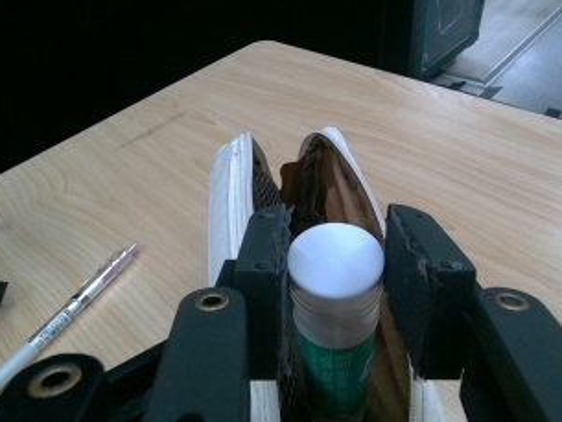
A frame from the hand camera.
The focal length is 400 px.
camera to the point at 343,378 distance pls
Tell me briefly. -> Depth: 13.7 centimeters.
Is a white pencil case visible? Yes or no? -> yes
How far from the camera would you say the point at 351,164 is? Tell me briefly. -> About 19.2 centimeters.
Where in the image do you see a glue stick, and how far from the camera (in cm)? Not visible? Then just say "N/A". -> 336,269, 9.3 centimeters
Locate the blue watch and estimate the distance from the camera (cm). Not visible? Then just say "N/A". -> N/A
